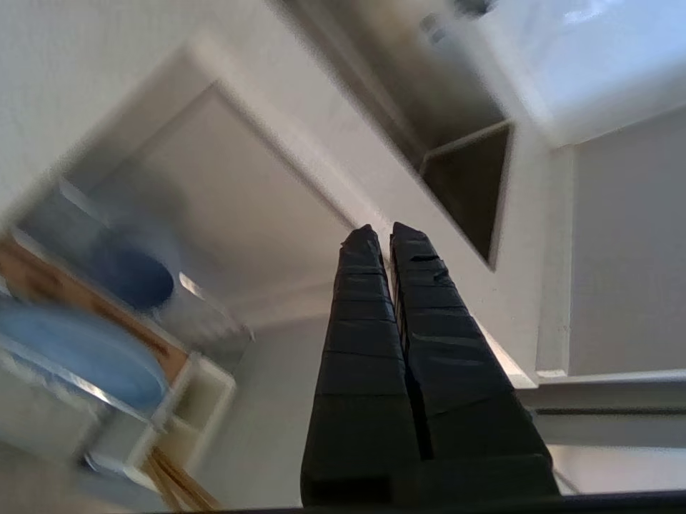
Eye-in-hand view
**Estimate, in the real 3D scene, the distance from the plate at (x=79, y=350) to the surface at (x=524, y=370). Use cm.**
about 60.4cm

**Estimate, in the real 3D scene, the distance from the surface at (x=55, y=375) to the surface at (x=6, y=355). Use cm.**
about 5.8cm

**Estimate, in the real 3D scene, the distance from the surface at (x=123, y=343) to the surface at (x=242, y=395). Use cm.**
about 23.0cm

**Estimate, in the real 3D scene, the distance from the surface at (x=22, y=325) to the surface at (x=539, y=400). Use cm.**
about 73.4cm

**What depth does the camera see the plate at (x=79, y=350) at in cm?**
about 52.8cm

